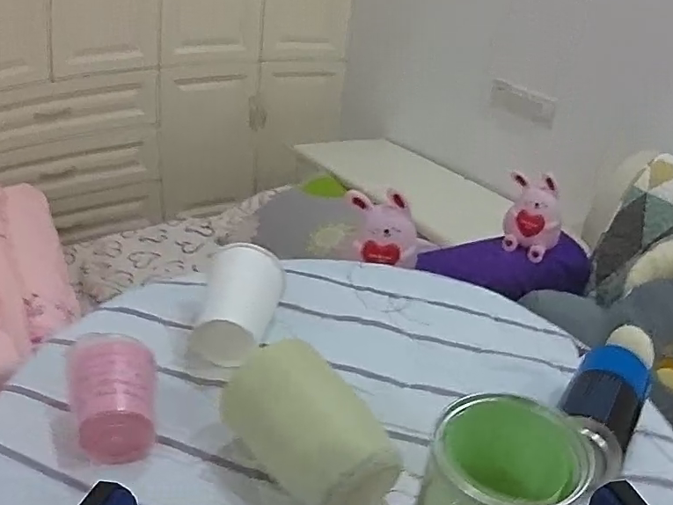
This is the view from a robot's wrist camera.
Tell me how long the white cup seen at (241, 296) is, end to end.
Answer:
104 mm
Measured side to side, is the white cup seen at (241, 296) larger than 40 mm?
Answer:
yes
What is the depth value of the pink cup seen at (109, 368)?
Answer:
329 mm
